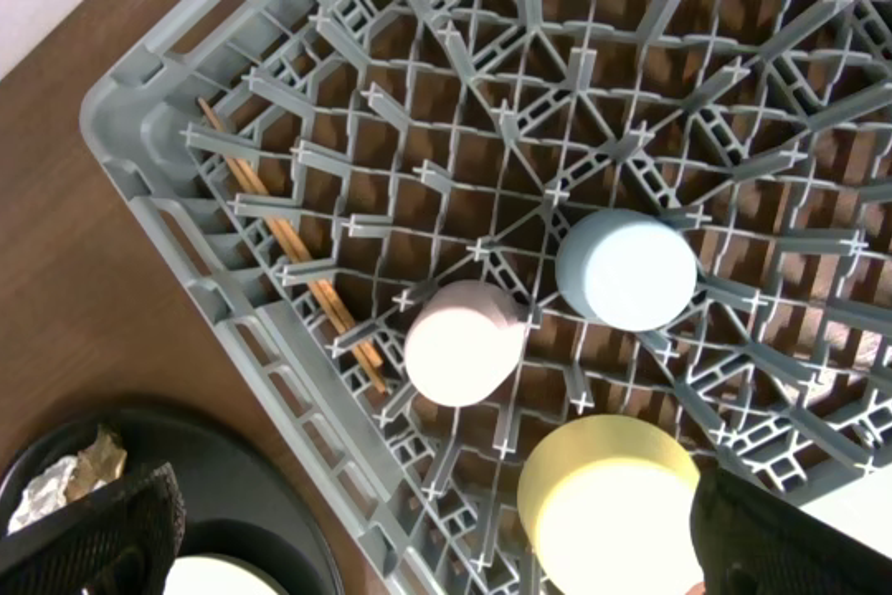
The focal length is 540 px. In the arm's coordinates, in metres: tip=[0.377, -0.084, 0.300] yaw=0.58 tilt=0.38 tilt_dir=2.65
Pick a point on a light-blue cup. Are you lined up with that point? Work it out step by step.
Light-blue cup: pixel (626, 270)
Where the gripper would land: (505, 322)
Offset right in the picture ≈ 0.062 m
Offset up in the picture ≈ 0.031 m
Picture right, in the arm's axes = (cos(yaw), sin(yaw)) = (cos(0.58), sin(0.58)) = (0.836, 0.548)
Picture up, in the arm's axes = (-sin(yaw), cos(yaw)) = (-0.548, 0.836)
Move = offset right × picture right + offset up × picture up = 0.062 × (0.836, 0.548) + 0.031 × (-0.548, 0.836) = (0.035, 0.060) m
Target = tip + move = (0.377, -0.084) + (0.035, 0.060) = (0.412, -0.024) m
Length of the move = √(0.035² + 0.060²) = 0.069 m
Lined up (within 0.02 m)? 0.069 ≥ 0.02, so no
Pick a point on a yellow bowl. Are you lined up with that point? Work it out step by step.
Yellow bowl: pixel (608, 481)
Where the gripper would land: (505, 322)
Offset right in the picture ≈ 0.061 m
Offset up in the picture ≈ -0.090 m
Picture right, in the arm's axes = (cos(yaw), sin(yaw)) = (cos(0.58), sin(0.58)) = (0.836, 0.548)
Picture up, in the arm's axes = (-sin(yaw), cos(yaw)) = (-0.548, 0.836)
Move = offset right × picture right + offset up × picture up = 0.061 × (0.836, 0.548) + (-0.090) × (-0.548, 0.836) = (0.100, -0.042) m
Target = tip + move = (0.377, -0.084) + (0.100, -0.042) = (0.477, -0.126) m
Length of the move = √(0.100² + (-0.042)²) = 0.108 m
Lined up (within 0.02 m)? 0.108 ≥ 0.02, so no
